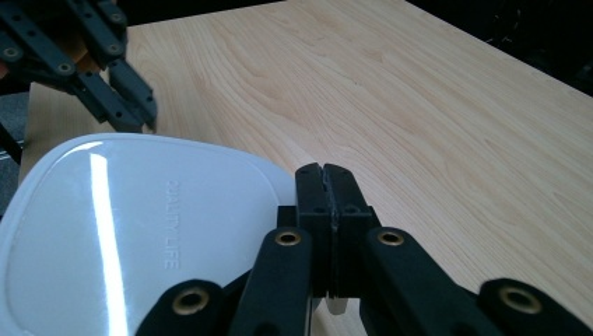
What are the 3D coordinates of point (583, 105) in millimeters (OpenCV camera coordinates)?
(343, -74, 360)

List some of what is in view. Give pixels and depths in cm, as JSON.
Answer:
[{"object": "white lid", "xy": [139, 231], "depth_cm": 10.4}]

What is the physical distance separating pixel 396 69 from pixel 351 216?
0.375 metres

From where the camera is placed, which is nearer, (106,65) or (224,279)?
(224,279)

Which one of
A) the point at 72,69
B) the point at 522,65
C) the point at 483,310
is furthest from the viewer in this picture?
the point at 522,65

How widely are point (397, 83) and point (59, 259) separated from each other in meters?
0.377

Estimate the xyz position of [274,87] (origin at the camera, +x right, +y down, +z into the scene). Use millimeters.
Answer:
(-26, -97, 369)

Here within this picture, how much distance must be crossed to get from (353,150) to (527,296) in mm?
250

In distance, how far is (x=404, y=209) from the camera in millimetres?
254

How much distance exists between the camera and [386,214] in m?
0.250

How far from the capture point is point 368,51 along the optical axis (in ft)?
1.428

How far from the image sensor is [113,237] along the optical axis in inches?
3.93

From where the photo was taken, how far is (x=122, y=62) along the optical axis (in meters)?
0.183

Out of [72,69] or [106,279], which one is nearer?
[106,279]

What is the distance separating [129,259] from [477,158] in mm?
308

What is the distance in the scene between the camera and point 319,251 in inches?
3.20

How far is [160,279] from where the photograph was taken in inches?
3.72

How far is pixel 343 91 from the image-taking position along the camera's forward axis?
0.367 m
